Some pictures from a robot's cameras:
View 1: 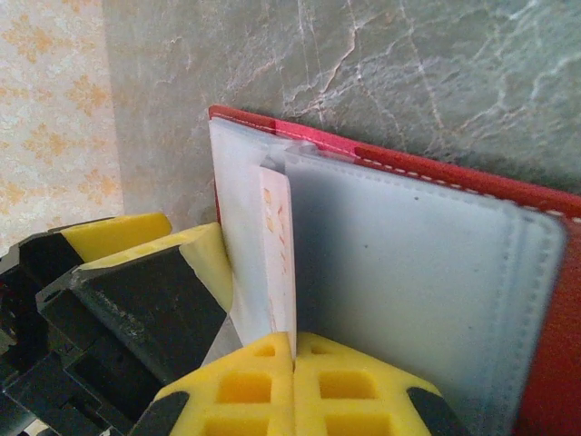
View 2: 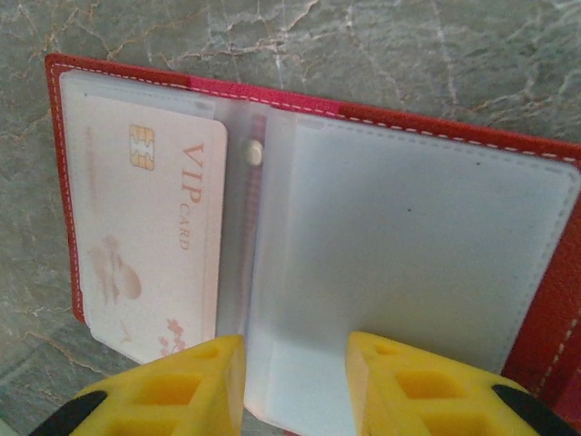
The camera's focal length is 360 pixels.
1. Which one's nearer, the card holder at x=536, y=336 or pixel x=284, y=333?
The closer one is the card holder at x=536, y=336.
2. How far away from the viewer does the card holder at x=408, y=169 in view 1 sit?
Estimated at 7.4 cm.
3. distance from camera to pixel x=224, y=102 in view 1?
That's 16.4 cm.
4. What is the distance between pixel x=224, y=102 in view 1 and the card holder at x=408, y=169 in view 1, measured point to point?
11.5 cm
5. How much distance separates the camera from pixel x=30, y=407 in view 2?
Close to 22.1 cm.
